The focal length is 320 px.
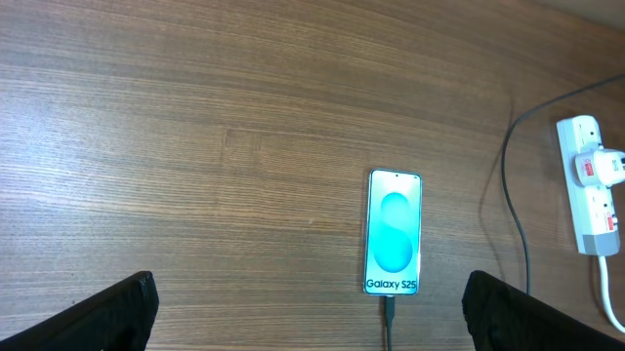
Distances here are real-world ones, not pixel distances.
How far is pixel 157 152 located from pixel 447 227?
13.98 inches

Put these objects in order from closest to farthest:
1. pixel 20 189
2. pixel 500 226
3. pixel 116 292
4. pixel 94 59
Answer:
pixel 116 292
pixel 20 189
pixel 94 59
pixel 500 226

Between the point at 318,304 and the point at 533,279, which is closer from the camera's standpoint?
the point at 318,304

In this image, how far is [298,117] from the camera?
14.55 inches

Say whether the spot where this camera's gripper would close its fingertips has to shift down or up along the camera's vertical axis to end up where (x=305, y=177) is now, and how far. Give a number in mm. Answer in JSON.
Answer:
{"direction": "up", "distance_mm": 32}

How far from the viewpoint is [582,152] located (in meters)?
0.46

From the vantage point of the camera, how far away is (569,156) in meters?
0.47

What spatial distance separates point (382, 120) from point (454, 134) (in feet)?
0.36

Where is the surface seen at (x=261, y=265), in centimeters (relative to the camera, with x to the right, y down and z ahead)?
(-5.5, 9.5, 33.6)

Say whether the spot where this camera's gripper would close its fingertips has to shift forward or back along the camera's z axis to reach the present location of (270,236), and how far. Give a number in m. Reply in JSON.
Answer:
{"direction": "forward", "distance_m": 0.248}

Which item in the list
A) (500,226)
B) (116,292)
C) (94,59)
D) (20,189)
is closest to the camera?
(116,292)

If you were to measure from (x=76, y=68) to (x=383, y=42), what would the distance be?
35.1 cm

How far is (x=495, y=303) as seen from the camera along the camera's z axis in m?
0.08

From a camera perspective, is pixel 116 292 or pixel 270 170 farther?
pixel 270 170

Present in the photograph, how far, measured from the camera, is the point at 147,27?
335 millimetres

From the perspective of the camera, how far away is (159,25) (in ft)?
1.11

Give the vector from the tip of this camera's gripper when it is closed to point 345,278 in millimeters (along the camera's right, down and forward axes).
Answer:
(37, 83, 266)

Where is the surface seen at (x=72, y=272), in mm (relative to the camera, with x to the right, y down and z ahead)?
(-221, 88, 288)

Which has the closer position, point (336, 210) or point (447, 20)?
point (336, 210)

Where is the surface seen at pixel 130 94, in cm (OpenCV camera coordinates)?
(-18.7, -8.4, 32.2)

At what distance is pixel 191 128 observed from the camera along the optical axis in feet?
1.10

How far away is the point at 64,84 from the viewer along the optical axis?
0.31 meters

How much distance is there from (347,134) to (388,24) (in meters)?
0.17

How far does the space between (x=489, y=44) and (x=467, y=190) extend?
229 millimetres

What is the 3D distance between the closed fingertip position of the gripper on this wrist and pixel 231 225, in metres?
0.25

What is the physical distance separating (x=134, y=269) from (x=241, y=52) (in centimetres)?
25.6

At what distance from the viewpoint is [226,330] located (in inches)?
12.56
